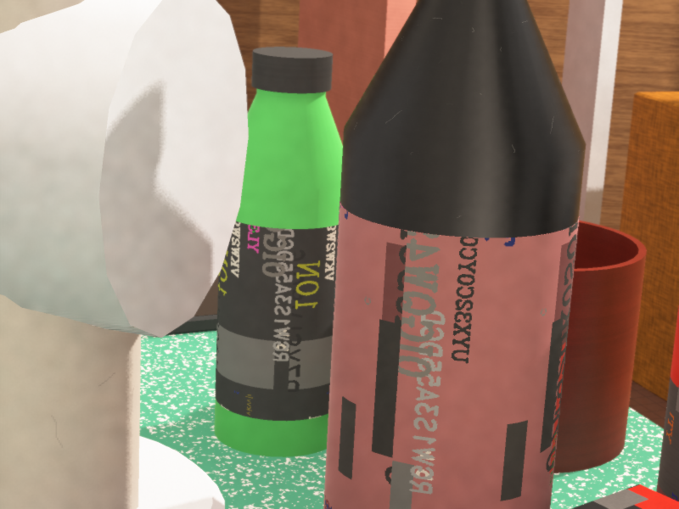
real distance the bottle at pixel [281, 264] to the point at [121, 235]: 17.8 cm
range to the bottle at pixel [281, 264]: 52.8 cm
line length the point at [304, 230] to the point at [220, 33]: 14.2 cm
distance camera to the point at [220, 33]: 39.5 cm
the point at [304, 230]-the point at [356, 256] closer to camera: the point at [356, 256]
